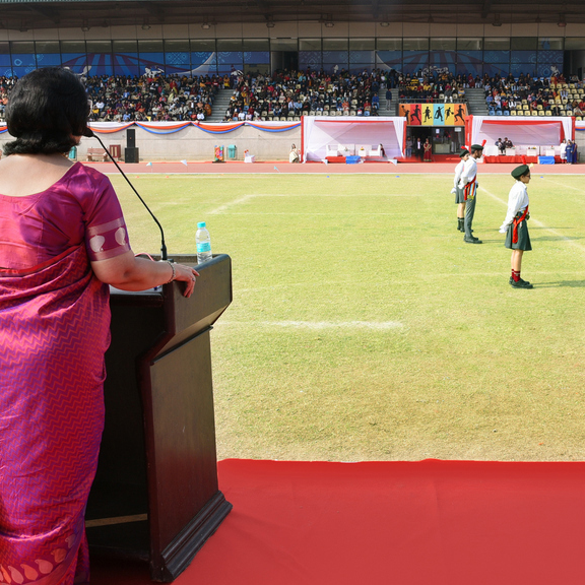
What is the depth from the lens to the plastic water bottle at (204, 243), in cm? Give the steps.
Edge pixels: (201, 221), (204, 262)
Real size parallel to the image plane: about 18.6 cm
Size in pixels = sqrt((204 - 201)^2 + (262 - 221)^2) = 41 px
Focal length: about 720 px
Distance = focal length * real size / size in pixels = 720 * 18.6 / 41 = 326.6 cm
